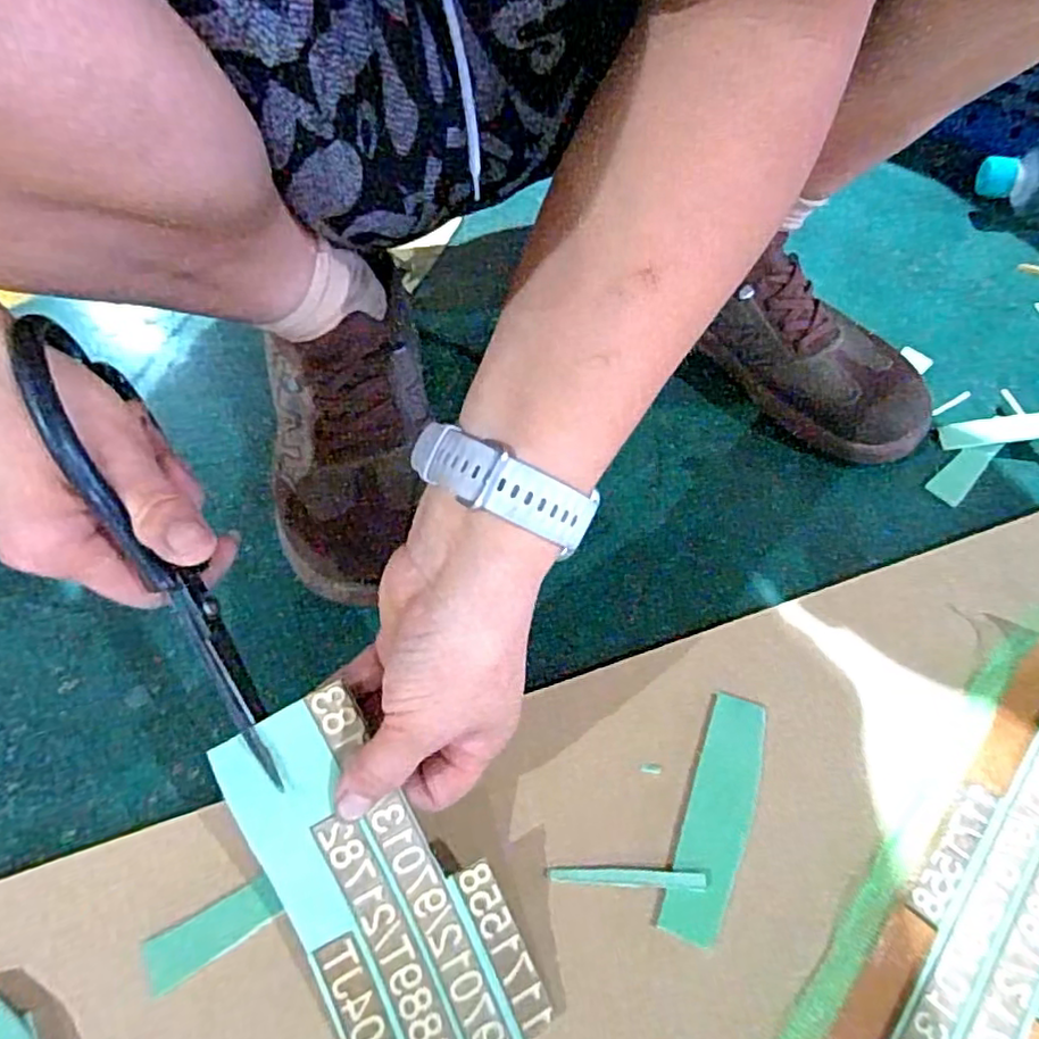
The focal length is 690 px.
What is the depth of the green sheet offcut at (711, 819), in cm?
31.6
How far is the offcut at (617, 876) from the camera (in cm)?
29.9
